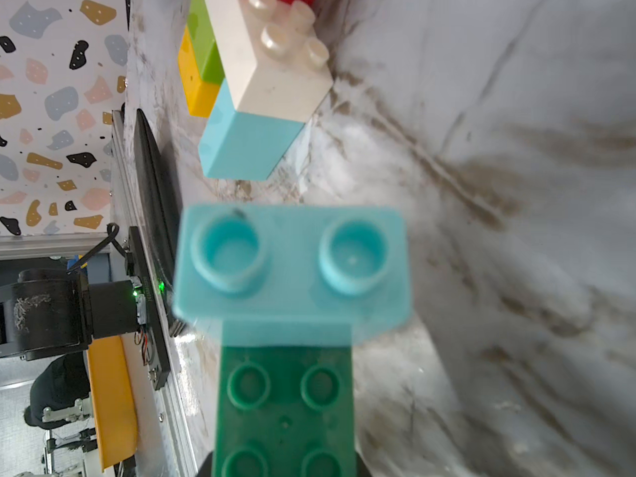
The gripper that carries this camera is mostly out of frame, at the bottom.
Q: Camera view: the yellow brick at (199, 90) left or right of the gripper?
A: Left
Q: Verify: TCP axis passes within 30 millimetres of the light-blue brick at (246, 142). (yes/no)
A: No
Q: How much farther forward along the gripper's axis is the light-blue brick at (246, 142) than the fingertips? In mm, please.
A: 80 millimetres
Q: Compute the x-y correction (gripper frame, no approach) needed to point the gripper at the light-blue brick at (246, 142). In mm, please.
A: 16 millimetres to the left, 73 millimetres up
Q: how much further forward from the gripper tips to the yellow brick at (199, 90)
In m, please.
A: 0.100 metres
